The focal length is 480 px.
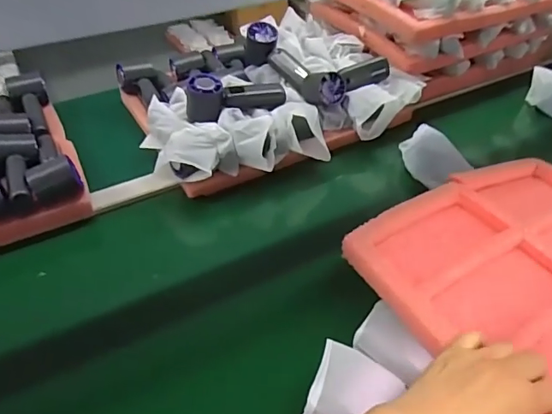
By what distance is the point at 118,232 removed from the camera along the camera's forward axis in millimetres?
770

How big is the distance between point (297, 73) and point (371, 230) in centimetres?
43.2

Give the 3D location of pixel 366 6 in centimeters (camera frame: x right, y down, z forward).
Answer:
(17.0, -37.6, 89.8)

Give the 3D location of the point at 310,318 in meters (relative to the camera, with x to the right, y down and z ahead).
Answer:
(0.049, 0.159, 0.684)

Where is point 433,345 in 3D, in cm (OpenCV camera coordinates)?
(13.6, 12.0, 41.3)

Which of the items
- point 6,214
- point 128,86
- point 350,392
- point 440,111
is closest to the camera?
point 350,392

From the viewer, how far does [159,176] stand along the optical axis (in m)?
0.725

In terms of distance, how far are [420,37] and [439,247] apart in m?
0.483

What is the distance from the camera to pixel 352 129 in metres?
0.812

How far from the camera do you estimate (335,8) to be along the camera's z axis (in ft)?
3.448

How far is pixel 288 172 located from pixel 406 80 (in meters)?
0.275

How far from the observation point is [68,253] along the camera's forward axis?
735mm

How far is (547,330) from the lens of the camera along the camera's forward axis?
40.8cm

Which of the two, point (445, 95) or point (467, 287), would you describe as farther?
point (445, 95)

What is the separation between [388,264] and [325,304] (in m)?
0.234

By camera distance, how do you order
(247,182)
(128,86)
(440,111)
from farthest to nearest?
(440,111) → (128,86) → (247,182)

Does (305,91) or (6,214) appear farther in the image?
(305,91)

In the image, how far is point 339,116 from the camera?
2.644 feet

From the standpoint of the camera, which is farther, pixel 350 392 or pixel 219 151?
pixel 219 151

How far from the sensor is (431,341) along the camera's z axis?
41.4 cm

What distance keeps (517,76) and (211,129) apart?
2.323ft

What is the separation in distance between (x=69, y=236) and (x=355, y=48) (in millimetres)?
611

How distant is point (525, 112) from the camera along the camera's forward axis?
93.3 centimetres
